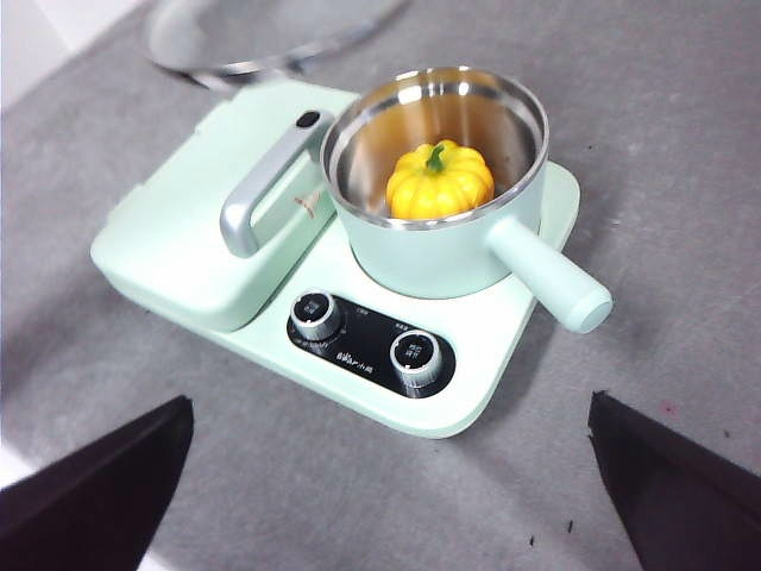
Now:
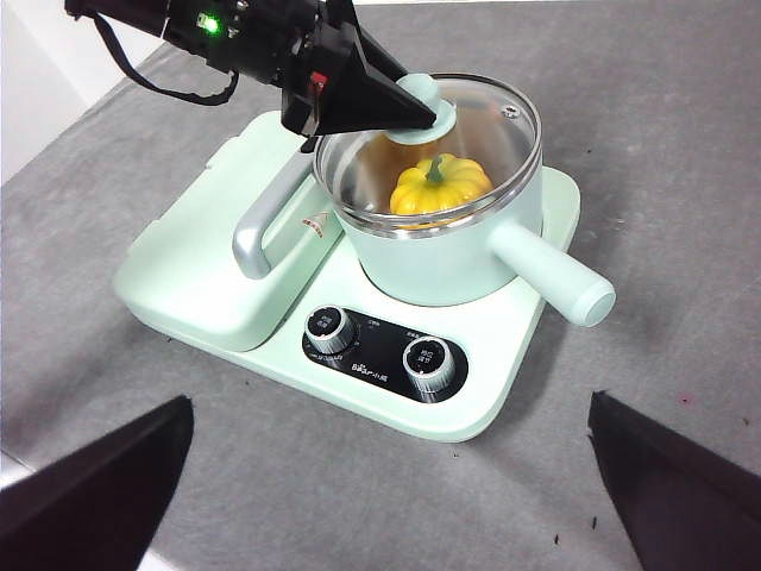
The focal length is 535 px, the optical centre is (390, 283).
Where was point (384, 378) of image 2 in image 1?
[369, 370]
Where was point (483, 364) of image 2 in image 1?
[470, 362]
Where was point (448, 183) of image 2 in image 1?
[448, 173]
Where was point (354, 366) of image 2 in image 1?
[340, 355]
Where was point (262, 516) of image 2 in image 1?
[235, 500]
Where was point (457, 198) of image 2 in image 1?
[456, 189]
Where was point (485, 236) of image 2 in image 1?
[483, 232]
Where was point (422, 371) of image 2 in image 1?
[409, 366]
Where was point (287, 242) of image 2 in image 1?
[276, 221]
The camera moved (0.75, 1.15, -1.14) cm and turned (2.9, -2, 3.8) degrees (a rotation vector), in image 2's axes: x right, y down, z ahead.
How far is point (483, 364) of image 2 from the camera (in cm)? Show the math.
Match in image 1: (470, 362)
Lens distortion: small
Corrected for the turn = (470, 362) rotated by (-2.9, 2, -3.8) degrees = (496, 384)
Shift in y = 384 - 364 = 20 px
Pixels from centre = 384 - 283 = 101 px
Depth = (focal length * move down - pixels from centre * move ahead) / shift = (535 * 1.15 - 101 * (-1.14)) / 20 = (615.25 - (-115.14)) / 20 = 730.39 / 20 = 36.5 cm
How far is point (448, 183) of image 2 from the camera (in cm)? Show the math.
Match in image 1: (448, 173)
Lens distortion: small
Corrected for the turn = (448, 173) rotated by (-2.9, 2, -3.8) degrees = (460, 196)
Shift in y = 196 - 183 = 13 px
Pixels from centre = 196 - 283 = -87 px
Depth = (focal length * move down - pixels from centre * move ahead) / shift = (535 * 1.15 - (-87) * (-1.14)) / 13 = (615.25 - 99.18) / 13 = 516.07 / 13 = 39.7 cm
